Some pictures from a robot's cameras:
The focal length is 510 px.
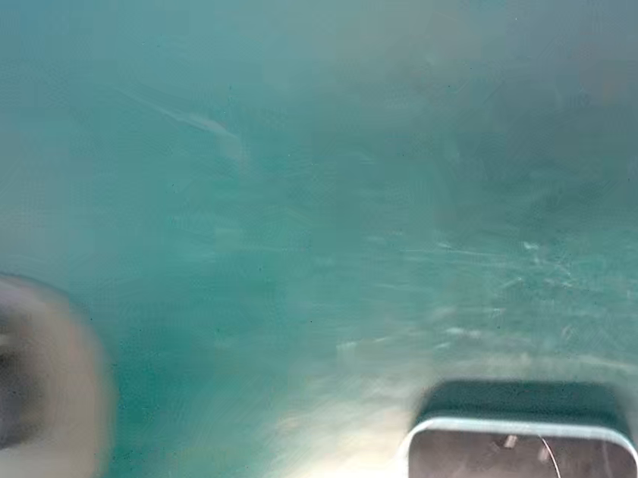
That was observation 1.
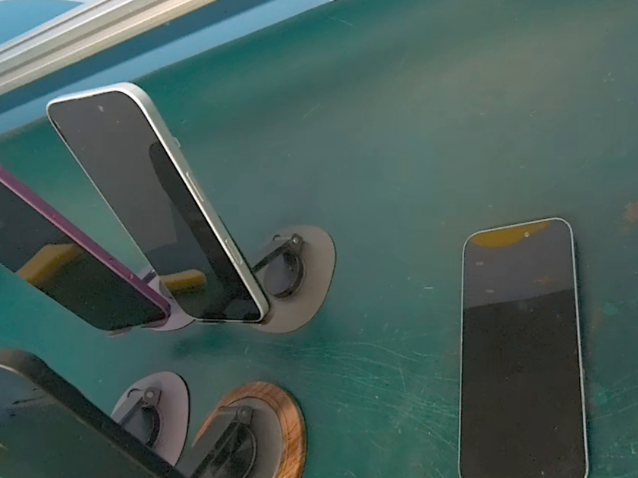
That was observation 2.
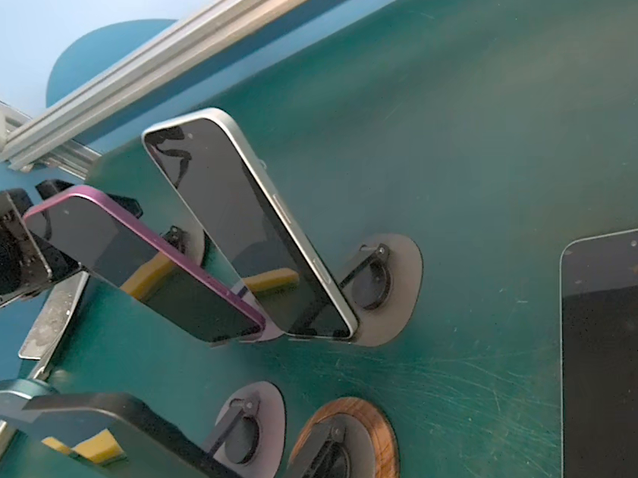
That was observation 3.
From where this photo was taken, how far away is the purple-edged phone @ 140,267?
The image puts the purple-edged phone @ 140,267 at a depth of 37.9 centimeters.
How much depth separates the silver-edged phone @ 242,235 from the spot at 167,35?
Along the depth axis, the spot at 167,35 lies beyond the silver-edged phone @ 242,235 by 28.8 centimeters.
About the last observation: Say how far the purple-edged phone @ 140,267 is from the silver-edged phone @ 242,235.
From the purple-edged phone @ 140,267 to the silver-edged phone @ 242,235 it is 9.4 centimeters.
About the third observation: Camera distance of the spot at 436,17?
Along the camera's viewing axis, the spot at 436,17 is 45.8 centimeters out.
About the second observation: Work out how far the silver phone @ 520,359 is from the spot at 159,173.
Taking depth into account, the silver phone @ 520,359 and the spot at 159,173 are 22.0 centimeters apart.
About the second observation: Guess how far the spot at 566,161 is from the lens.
The distance between the camera and the spot at 566,161 comes out to 30.8 centimeters.
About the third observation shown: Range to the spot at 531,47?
In camera coordinates, the spot at 531,47 has a depth of 36.4 centimeters.
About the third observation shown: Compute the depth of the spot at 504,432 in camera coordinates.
Along the camera's viewing axis, the spot at 504,432 is 26.6 centimeters out.
